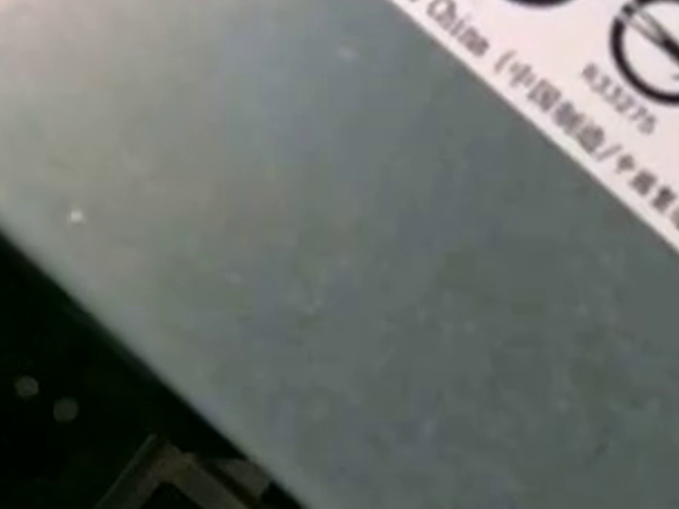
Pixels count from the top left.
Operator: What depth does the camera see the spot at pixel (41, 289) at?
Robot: About 179 millimetres
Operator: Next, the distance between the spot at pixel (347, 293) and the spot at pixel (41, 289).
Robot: About 153 millimetres
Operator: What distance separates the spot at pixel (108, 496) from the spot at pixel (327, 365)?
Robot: About 146 millimetres
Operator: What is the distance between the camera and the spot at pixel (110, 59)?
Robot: About 40 millimetres
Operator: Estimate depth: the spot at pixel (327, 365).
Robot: About 37 millimetres
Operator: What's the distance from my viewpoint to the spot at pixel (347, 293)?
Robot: About 38 millimetres
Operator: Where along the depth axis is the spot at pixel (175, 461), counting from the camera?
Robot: About 151 millimetres
